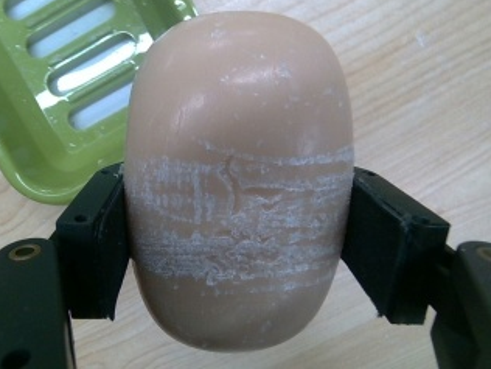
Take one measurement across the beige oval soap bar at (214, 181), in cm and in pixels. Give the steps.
Real size ≈ 4.9 cm
Edges: (126, 181), (350, 181)
Size in pixels = 350 - 126 = 224 px
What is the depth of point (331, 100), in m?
0.07
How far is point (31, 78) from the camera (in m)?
0.15
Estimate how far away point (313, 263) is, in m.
0.07
